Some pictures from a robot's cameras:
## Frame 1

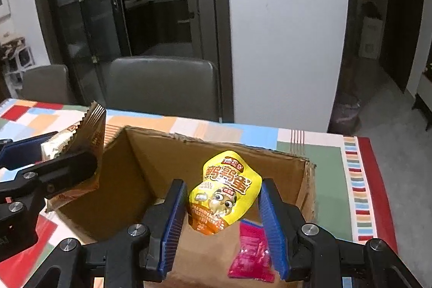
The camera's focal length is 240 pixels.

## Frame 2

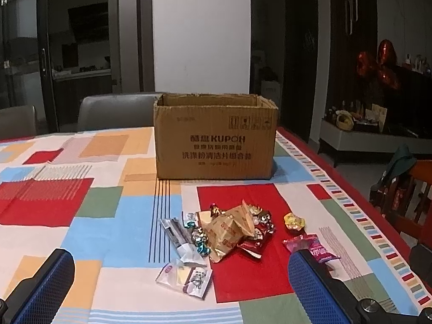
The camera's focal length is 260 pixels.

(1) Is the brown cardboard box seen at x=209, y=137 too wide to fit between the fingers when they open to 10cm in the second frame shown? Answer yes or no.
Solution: yes
